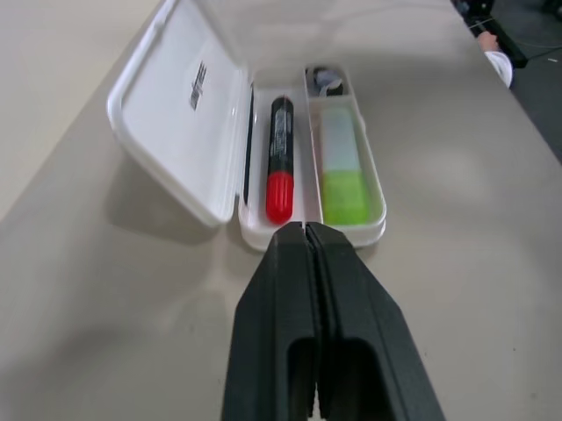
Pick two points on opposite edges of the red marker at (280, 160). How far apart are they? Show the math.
Real size ≈ 1.6 cm
Opposite edges: (268, 160), (292, 160)
Apparent size = 292 - 268 = 24 px
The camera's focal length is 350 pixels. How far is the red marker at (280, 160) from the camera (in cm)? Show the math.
Distance from the camera = focal length * real size / apparent size = 350 * 1.6 / 24 = 23.3 cm
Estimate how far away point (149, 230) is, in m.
0.214
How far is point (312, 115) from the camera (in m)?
0.268
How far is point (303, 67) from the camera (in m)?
0.323
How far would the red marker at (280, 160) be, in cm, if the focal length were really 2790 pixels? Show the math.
Distance from the camera = focal length * real size / apparent size = 2790 * 1.6 / 24 = 186.0 cm
